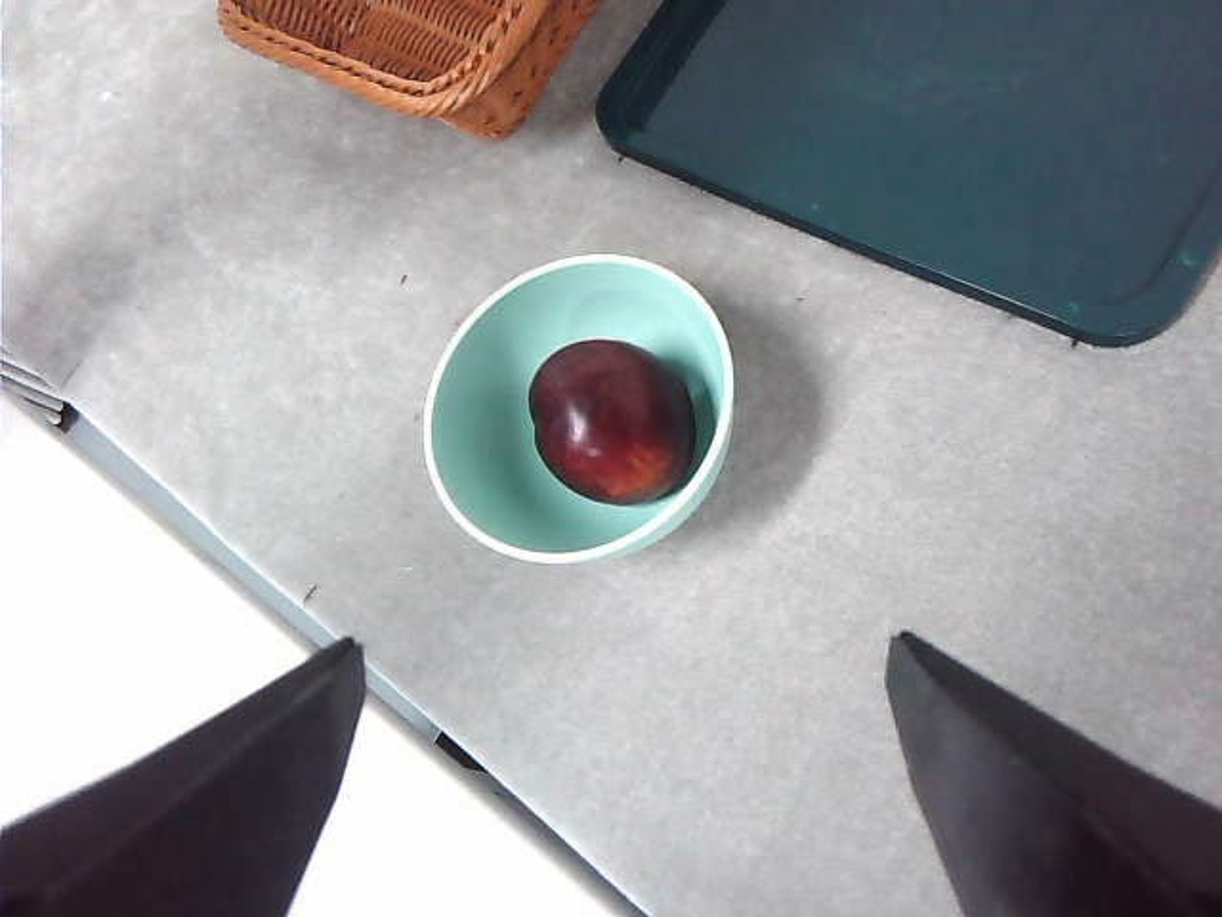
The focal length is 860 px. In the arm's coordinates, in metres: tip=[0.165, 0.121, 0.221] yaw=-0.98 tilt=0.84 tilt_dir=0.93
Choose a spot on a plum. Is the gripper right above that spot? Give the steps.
Plum: at (611, 423)
Spot straight below the gripper: (830, 760)
Gap right in the picture ≈ -0.057 m
Gap up in the picture ≈ 0.109 m
Picture right, in the arm's axes = (cos(yaw), sin(yaw)) = (cos(-0.98), sin(-0.98)) = (0.557, -0.830)
Picture up, in the arm's axes = (-sin(yaw), cos(yaw)) = (0.830, 0.557)
Move = gap right × picture right + gap up × picture up = -0.057 × (0.557, -0.830) + 0.109 × (0.830, 0.557) = (0.059, 0.108) m
New position = tip + move = (0.165, 0.121) + (0.059, 0.108) = (0.224, 0.229) m
Length of the move = √(0.059² + 0.108²) = 0.123 m
Lined up (within 0.02 m)? 0.123 ≥ 0.02, so no
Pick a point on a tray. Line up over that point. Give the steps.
Tray: at (955, 134)
Spot straight below the gripper: (830, 760)
Gap right in the picture ≈ 0.073 m
Gap up in the picture ≈ 0.240 m
Picture right, in the arm's axes = (cos(yaw), sin(yaw)) = (cos(-0.98), sin(-0.98)) = (0.557, -0.830)
Picture up, in the arm's axes = (-sin(yaw), cos(yaw)) = (0.830, 0.557)
Move = gap right × picture right + gap up × picture up = 0.073 × (0.557, -0.830) + 0.240 × (0.830, 0.557) = (0.240, 0.073) m
New position = tip + move = (0.165, 0.121) + (0.240, 0.073) = (0.405, 0.194) m
Length of the move = √(0.240² + 0.073²) = 0.251 m
Lined up already (within 0.02 m)? 0.251 ≥ 0.02, so no
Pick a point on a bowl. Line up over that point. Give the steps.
Bowl: at (478, 402)
Spot straight below the gripper: (830, 760)
Gap right in the picture ≈ -0.121 m
Gap up in the picture ≈ 0.135 m
Picture right, in the arm's axes = (cos(yaw), sin(yaw)) = (cos(-0.98), sin(-0.98)) = (0.557, -0.830)
Picture up, in the arm's axes = (-sin(yaw), cos(yaw)) = (0.830, 0.557)
Move = gap right × picture right + gap up × picture up = -0.121 × (0.557, -0.830) + 0.135 × (0.830, 0.557) = (0.045, 0.176) m
New position = tip + move = (0.165, 0.121) + (0.045, 0.176) = (0.210, 0.297) m
Length of the move = √(0.045² + 0.176²) = 0.182 m
Lined up already (within 0.02 m)? 0.182 ≥ 0.02, so no
